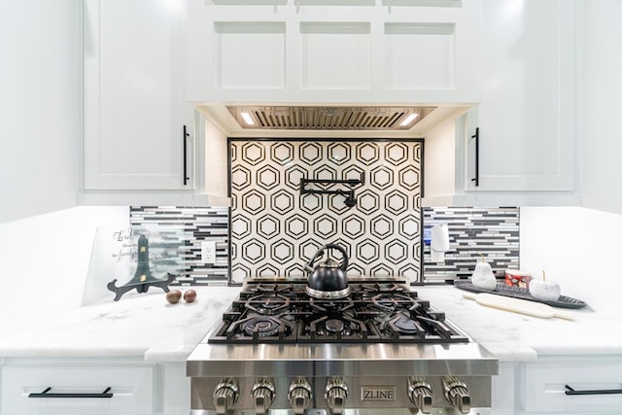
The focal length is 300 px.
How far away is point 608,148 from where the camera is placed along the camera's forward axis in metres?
1.19

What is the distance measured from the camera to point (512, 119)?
1.23 m

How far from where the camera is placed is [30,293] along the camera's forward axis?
1.10m

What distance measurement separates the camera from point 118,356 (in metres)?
0.95

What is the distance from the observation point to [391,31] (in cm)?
110

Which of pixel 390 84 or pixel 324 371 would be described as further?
pixel 390 84

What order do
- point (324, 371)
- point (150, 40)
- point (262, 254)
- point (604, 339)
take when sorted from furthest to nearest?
1. point (262, 254)
2. point (150, 40)
3. point (604, 339)
4. point (324, 371)

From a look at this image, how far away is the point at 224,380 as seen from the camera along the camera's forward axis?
85 cm

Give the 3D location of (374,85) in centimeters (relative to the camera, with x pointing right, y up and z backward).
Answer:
(23, 45, -108)

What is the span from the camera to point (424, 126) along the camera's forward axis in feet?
4.88

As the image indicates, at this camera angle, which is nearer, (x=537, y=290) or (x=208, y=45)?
(x=208, y=45)

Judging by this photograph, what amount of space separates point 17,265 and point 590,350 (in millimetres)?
1949

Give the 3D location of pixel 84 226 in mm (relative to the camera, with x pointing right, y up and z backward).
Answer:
(-1029, -88, -1353)

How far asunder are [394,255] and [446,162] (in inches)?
22.6

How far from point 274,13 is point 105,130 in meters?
0.81

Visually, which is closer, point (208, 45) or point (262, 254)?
point (208, 45)

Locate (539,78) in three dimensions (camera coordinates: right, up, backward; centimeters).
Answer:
(94, 53, -123)

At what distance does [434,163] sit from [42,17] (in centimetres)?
172

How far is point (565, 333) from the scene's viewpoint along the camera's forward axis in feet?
3.42

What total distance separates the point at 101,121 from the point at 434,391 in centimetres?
153

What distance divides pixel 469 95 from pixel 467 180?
34 centimetres

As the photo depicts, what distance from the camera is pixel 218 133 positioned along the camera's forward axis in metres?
1.43

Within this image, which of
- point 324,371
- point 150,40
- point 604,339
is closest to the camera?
point 324,371
